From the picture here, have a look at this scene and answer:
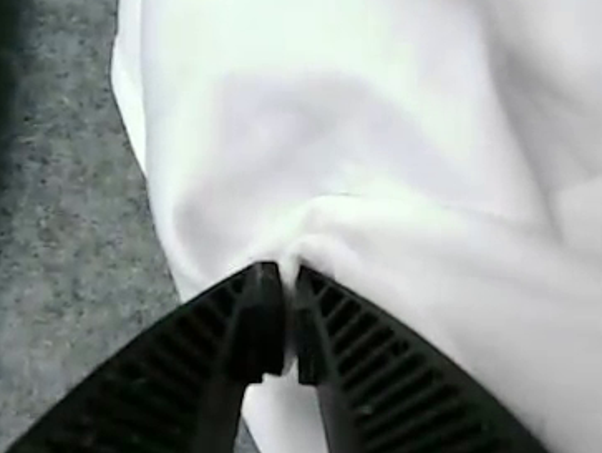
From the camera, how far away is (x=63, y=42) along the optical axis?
14.7 cm

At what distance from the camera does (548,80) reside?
126 millimetres

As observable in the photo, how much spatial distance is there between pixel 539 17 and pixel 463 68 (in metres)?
0.02

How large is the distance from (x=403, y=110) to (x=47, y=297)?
77 millimetres

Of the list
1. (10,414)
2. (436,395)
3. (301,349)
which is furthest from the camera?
(10,414)

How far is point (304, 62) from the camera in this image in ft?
0.41

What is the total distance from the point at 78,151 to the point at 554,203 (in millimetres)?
88

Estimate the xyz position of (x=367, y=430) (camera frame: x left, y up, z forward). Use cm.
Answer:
(-0.8, -2.5, 9.4)

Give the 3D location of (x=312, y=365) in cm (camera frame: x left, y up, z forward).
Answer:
(-0.2, -2.1, 11.5)

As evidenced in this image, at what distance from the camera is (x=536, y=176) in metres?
0.12

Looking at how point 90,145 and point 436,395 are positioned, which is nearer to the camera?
point 436,395

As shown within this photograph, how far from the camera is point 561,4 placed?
12.5 centimetres

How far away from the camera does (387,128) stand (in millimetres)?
124

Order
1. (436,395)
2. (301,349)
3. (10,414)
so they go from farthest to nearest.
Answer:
(10,414)
(301,349)
(436,395)

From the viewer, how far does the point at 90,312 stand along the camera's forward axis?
14.5 cm

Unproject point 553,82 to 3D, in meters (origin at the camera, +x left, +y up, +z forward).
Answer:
(-0.043, 0.024, 0.126)

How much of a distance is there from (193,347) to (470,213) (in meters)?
0.05

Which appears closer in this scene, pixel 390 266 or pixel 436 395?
pixel 436 395

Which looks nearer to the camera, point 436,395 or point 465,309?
point 436,395

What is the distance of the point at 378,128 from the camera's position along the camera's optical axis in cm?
12.4

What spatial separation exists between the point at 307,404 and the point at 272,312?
2.2 cm

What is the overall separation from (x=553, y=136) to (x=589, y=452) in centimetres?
5.2

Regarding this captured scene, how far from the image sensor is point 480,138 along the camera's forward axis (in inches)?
4.76
